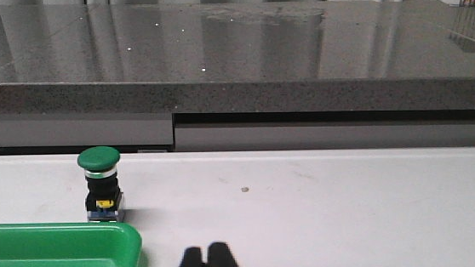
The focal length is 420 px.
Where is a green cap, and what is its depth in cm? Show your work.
Location: (98, 158)
Endpoints: (77, 159), (119, 159)
Size in the image = 119 − 77 = 42 px
Real size ≈ 3.7 cm
Distance = focal length × real size / size in the image = 420 × 3.7 / 42 = 37.0 cm
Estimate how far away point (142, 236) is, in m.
0.404
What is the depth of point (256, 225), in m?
0.418
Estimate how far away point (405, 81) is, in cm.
50.2
